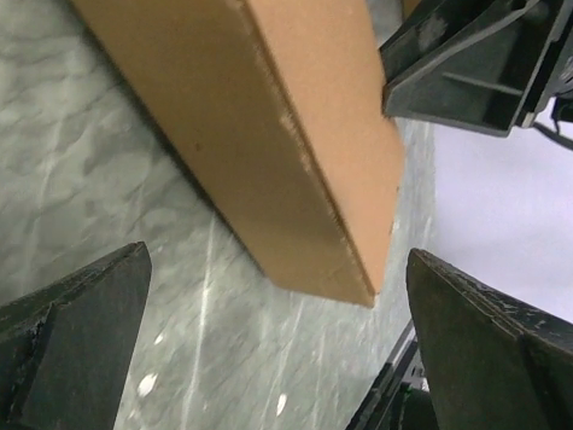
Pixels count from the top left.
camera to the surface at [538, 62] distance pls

23.4cm, roughly.

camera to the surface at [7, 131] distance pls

11.6cm, roughly.

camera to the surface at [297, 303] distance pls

26.3cm, roughly.

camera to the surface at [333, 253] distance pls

17.9cm, roughly.

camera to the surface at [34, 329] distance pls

8.0cm, roughly.

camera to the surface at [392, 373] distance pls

43.5cm, roughly.

